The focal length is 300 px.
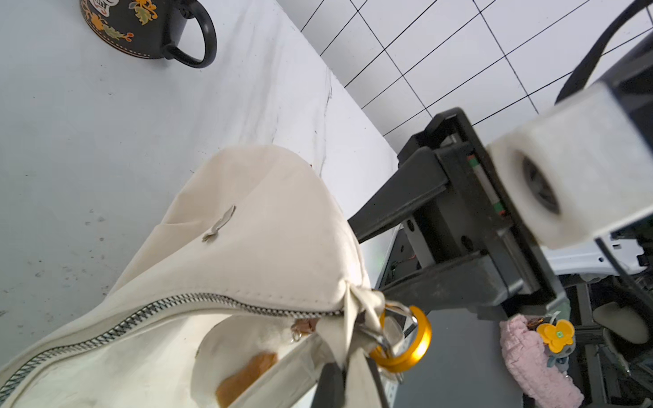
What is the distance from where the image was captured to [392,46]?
0.571 metres

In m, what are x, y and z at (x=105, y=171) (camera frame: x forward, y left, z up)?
(0.309, 0.221, 0.030)

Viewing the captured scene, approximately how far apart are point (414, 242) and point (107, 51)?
388 millimetres

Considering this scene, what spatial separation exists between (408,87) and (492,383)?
0.610 m

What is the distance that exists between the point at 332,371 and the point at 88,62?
40.1 centimetres

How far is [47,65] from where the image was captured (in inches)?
12.04

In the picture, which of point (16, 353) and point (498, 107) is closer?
point (16, 353)

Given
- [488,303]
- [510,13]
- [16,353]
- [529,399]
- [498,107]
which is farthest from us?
[529,399]

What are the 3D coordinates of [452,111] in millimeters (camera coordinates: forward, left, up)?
(153, -66, 45)

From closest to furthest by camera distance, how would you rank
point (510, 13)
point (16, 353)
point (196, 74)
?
point (16, 353), point (196, 74), point (510, 13)

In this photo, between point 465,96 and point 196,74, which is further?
point 465,96

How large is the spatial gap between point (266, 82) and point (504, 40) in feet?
1.310

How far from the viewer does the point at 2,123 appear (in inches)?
10.71

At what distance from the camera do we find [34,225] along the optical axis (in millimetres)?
266

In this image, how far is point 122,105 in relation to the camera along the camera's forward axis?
338mm

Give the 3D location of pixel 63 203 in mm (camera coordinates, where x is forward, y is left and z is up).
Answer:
(282, 238, 0)

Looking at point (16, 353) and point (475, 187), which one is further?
point (16, 353)

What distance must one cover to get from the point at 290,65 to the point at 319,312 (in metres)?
0.505

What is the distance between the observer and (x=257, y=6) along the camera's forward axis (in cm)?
52.2

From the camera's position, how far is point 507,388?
2.159 ft

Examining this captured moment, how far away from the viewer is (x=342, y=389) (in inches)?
3.04

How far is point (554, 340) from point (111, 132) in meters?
0.873

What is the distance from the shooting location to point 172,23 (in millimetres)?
329
